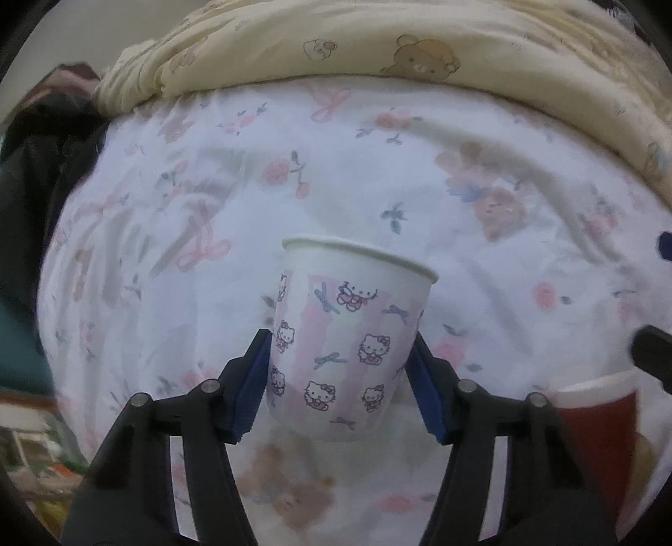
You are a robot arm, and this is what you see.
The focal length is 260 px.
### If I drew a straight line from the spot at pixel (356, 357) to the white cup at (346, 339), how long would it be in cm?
~0.7 cm

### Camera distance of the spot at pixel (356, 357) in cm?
~7.7 cm

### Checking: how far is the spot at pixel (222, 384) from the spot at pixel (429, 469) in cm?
~12.4 cm

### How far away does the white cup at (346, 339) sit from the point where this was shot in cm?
~7.7 cm

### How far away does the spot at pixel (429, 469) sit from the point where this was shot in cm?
~10.8 cm

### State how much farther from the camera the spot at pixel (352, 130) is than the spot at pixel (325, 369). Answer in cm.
~11.0 cm

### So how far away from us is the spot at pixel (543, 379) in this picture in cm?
~11.1 cm

